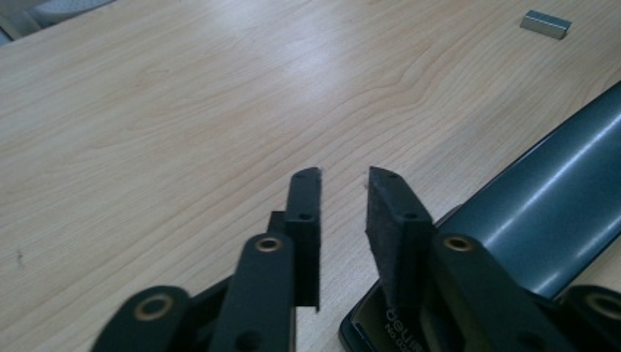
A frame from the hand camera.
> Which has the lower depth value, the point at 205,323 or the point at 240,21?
the point at 205,323
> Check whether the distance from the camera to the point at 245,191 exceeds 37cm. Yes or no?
no
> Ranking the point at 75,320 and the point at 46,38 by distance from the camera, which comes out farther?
the point at 46,38
